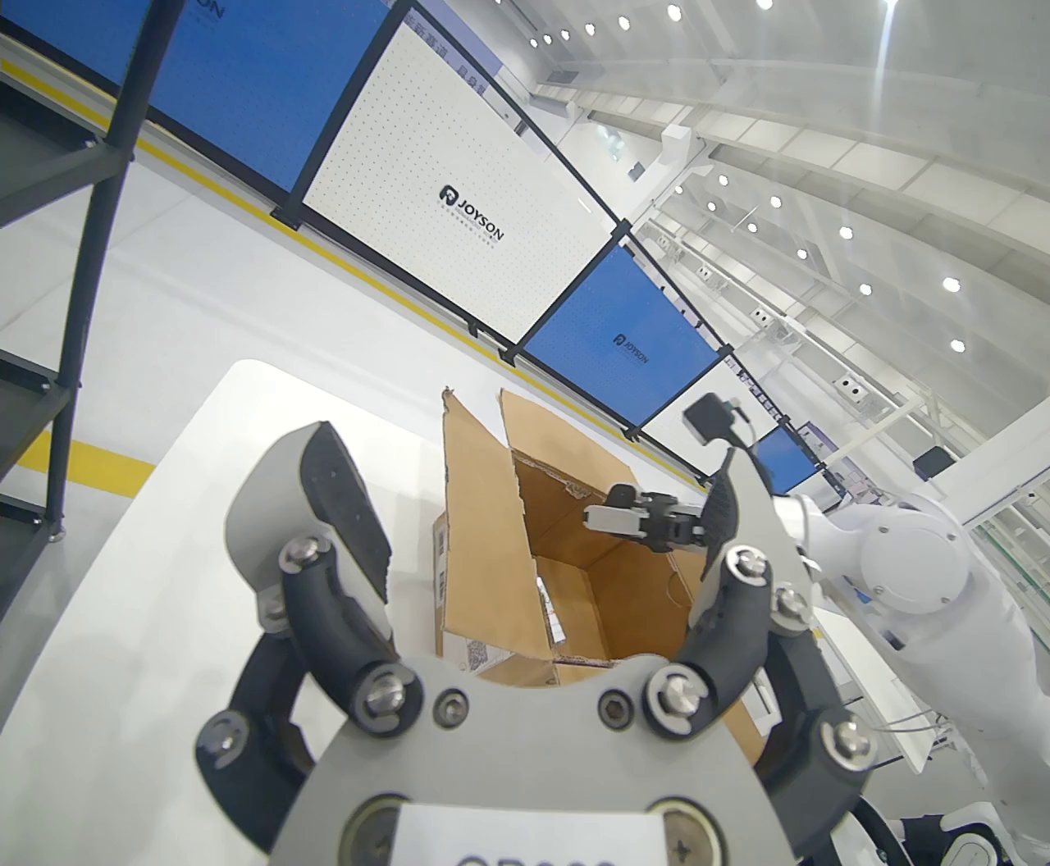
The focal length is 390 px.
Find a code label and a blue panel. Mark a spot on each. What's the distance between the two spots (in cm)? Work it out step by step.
Code label: pixel (475, 655), depth ≈ 37.6 cm
Blue panel: pixel (656, 378), depth ≈ 314.6 cm
Gap in the image plane ≈ 124.4 cm
Depth gap = 314.6 - 37.6 = 277.0 cm
Total distance = sqrt(gap in the image plane^2 + depth gap^2) = sqrt(124.4^2 + 277.0^2) = 303.7 cm
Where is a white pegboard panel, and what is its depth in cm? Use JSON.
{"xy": [393, 139], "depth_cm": 184.5}
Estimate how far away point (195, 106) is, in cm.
159.4
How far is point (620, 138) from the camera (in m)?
7.372
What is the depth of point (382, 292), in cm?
215.5
